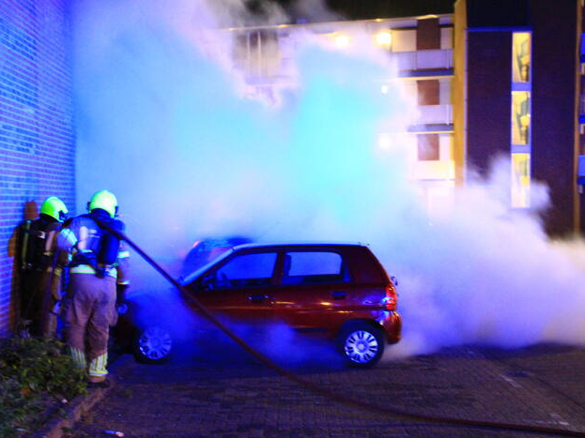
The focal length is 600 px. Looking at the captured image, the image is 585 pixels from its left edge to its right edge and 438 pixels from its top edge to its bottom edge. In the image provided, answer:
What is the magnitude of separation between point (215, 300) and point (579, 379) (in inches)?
174

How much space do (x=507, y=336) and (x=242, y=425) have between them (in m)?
5.22

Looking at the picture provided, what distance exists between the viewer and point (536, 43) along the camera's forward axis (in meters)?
25.4

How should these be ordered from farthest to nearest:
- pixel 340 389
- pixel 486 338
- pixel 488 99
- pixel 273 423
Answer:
1. pixel 488 99
2. pixel 486 338
3. pixel 340 389
4. pixel 273 423

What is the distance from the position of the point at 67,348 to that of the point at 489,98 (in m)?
22.7

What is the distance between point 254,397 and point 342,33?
9.90 metres

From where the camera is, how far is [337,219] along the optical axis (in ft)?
35.2

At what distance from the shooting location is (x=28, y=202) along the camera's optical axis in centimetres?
735

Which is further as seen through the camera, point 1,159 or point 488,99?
point 488,99

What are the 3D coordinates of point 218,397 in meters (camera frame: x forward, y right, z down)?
(6.13, -0.76, 1.82)

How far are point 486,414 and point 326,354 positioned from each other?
2432 millimetres

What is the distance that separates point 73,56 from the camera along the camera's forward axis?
909 centimetres

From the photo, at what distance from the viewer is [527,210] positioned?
25.0 metres

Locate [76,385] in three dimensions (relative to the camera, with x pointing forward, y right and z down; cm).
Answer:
(552, -199, 153)

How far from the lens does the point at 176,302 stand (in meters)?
7.28

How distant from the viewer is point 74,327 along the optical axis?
5932 millimetres

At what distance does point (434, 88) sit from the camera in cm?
2725

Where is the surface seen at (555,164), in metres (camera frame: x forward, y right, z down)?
(25.76, 11.23, -2.33)

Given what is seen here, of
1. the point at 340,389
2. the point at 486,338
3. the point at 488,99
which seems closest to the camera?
the point at 340,389

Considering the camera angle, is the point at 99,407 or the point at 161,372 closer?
the point at 99,407

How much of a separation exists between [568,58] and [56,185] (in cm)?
2368

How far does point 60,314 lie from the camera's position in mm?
6765
